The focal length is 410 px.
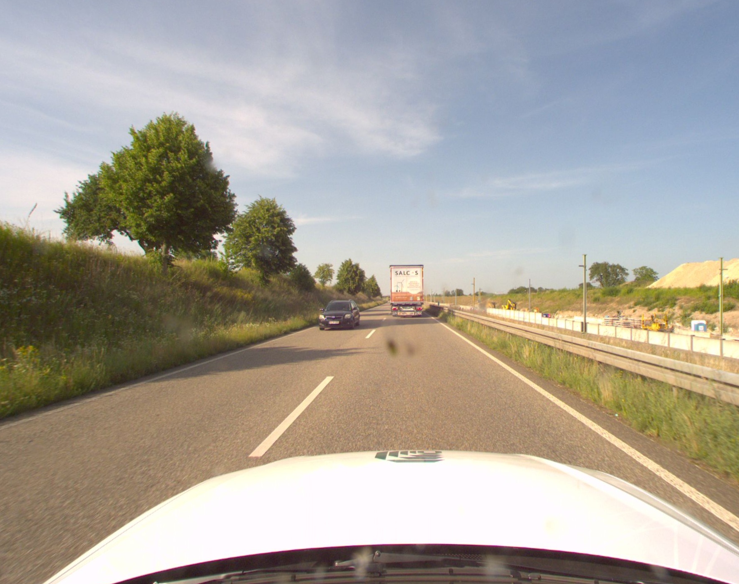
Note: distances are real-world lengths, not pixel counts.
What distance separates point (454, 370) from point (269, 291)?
94.4 ft

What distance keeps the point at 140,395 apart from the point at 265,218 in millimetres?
27668

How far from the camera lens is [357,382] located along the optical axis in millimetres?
7499

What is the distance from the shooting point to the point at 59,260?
1625 cm

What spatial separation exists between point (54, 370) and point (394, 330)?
44.7 feet

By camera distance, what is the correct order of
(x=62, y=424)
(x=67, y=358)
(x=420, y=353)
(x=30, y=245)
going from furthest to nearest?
(x=30, y=245)
(x=420, y=353)
(x=67, y=358)
(x=62, y=424)

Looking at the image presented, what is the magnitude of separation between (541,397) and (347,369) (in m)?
4.23

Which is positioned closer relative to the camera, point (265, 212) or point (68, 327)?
point (68, 327)

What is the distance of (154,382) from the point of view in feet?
27.7

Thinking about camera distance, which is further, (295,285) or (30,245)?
(295,285)

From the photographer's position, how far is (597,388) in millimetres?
5560

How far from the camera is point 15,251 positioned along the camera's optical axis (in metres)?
14.4

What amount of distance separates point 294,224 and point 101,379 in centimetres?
2966

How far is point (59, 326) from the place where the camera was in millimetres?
12154

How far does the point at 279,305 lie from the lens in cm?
3060

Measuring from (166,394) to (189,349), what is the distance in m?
4.18

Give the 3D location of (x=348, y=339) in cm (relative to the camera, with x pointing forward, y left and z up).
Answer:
(1585, 77, -181)

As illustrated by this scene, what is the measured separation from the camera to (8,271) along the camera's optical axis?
43.0 ft

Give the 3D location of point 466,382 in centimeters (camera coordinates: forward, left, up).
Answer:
(726, -178, -162)

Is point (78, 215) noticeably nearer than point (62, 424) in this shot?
No

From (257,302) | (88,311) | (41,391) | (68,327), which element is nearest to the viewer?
(41,391)

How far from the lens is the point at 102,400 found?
703 centimetres

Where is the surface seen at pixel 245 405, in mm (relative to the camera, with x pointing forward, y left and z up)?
(6177, 1801, -1657)
